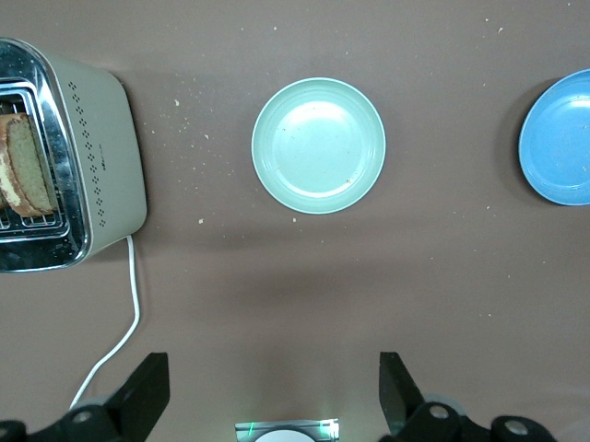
> If the photo were a map with north at the top, would the bread slice at column 23, row 188 be north of the toaster at column 75, row 103? Answer in JSON.
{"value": "no"}
> Should a centred tool travel towards or away from the left side of the frame to grab the toaster at column 75, row 103? Answer in JSON.
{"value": "towards"}
